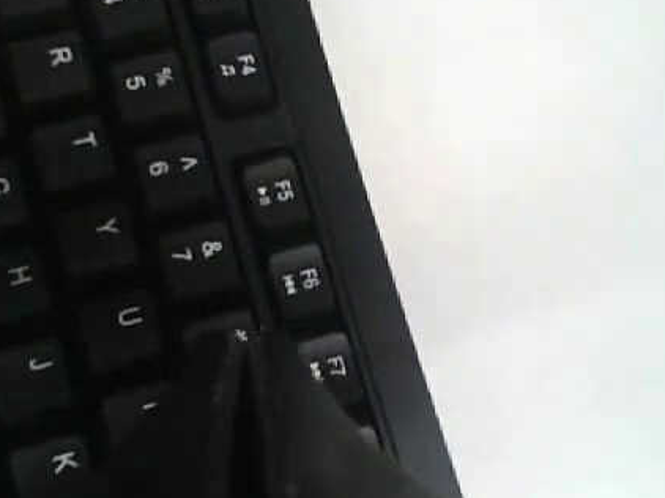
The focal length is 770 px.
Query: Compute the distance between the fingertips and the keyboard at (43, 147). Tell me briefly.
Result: 7.1 centimeters away.
